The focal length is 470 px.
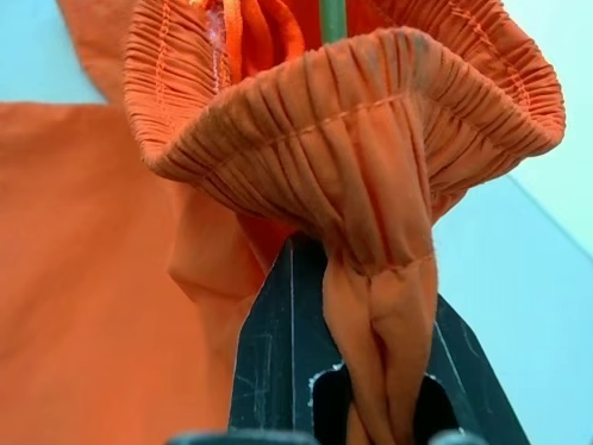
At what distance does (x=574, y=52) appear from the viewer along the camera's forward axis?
1.498 feet

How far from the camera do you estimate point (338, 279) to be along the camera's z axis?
0.209 ft

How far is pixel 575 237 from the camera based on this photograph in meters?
0.342

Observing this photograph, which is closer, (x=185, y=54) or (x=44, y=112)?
(x=185, y=54)

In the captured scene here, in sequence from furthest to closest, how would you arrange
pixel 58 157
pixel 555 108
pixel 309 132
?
pixel 58 157 → pixel 555 108 → pixel 309 132

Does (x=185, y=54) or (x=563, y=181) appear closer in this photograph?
(x=185, y=54)

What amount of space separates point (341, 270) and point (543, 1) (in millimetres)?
551

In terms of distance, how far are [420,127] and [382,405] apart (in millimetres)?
36

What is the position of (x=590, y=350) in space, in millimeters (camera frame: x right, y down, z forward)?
(189, 82, 298)

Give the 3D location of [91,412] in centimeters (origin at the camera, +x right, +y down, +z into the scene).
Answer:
(-9.7, 9.0, 22.5)

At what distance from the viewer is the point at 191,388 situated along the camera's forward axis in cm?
22.1

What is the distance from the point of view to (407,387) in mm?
60

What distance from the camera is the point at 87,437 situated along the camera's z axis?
22.0cm

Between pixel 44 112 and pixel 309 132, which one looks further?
pixel 44 112

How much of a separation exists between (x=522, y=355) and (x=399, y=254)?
269mm

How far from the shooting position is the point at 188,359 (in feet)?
0.750

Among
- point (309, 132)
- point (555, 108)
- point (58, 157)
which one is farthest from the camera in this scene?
point (58, 157)

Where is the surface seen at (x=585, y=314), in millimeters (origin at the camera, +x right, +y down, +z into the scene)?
(193, 62, 311)

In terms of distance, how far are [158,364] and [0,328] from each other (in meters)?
0.077

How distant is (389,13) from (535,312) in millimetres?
255

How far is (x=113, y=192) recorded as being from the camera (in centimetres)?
27.4

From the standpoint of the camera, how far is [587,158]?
38.8cm

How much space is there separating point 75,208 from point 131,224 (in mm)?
31
